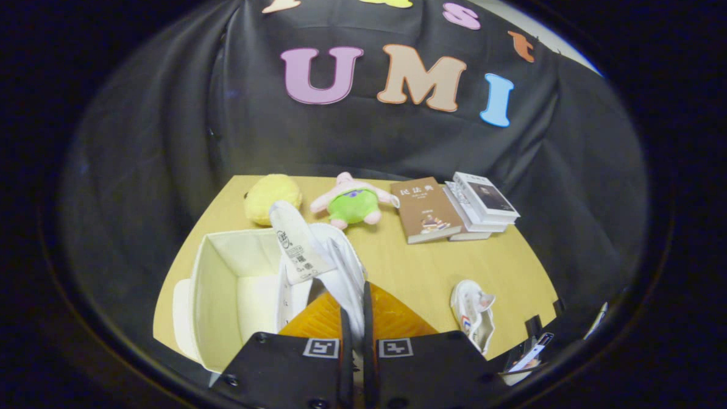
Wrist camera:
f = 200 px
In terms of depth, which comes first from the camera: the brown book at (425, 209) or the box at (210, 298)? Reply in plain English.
Looks like the box.
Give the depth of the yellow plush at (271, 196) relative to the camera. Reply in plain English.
The camera is 498 millimetres from the yellow plush at (271, 196).
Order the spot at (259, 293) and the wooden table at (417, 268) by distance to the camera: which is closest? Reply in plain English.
It looks like the spot at (259, 293) is nearer.
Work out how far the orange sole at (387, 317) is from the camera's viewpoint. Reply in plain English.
89 millimetres or so.
